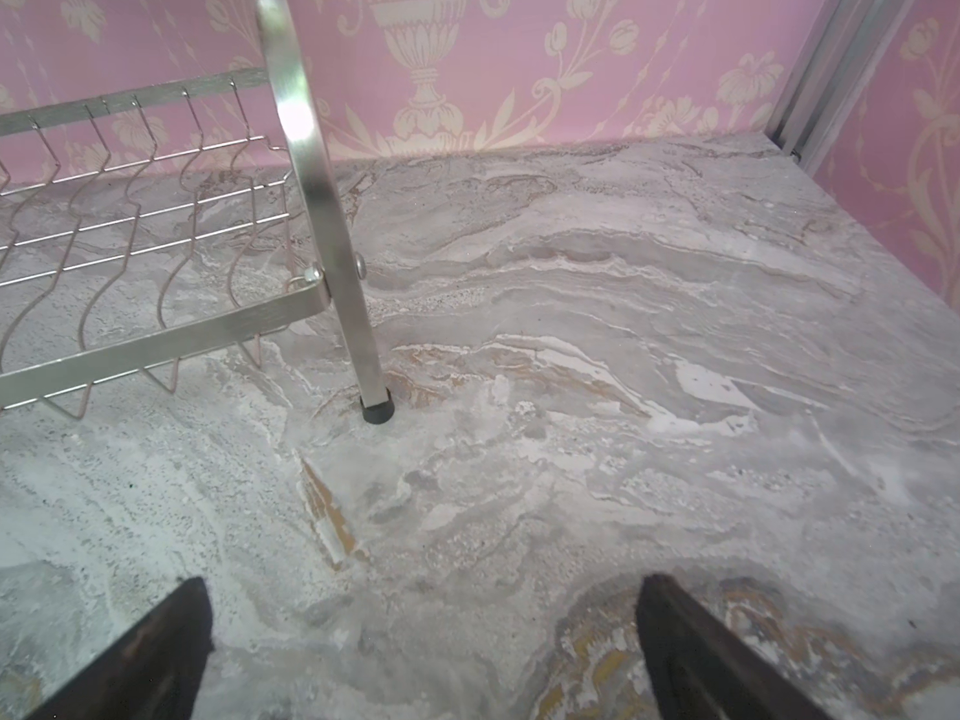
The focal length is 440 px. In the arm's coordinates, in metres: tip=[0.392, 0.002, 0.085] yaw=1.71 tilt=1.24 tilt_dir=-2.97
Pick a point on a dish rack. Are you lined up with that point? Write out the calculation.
Dish rack: pixel (19, 252)
Going straight down, the gripper lands at: (436, 674)
Gap right in the image ≈ -0.319 m
Gap up in the image ≈ 0.264 m
Image right, in the arm's axes = (cos(yaw), sin(yaw)) = (cos(1.71), sin(1.71)) = (-0.139, 0.990)
Image up, in the arm's axes = (-sin(yaw), cos(yaw)) = (-0.990, -0.139)
Move = gap right · image right + gap up · image up = -0.319 · (-0.139, 0.990) + 0.264 · (-0.990, -0.139) = (-0.217, -0.353) m
Goal = tip + move = (0.392, 0.002) + (-0.217, -0.353) = (0.175, -0.351) m
Distance to move = √((-0.217)² + (-0.353)²) = 0.414 m
Lined up (within 0.02 m)? 0.414 ≥ 0.02, so no
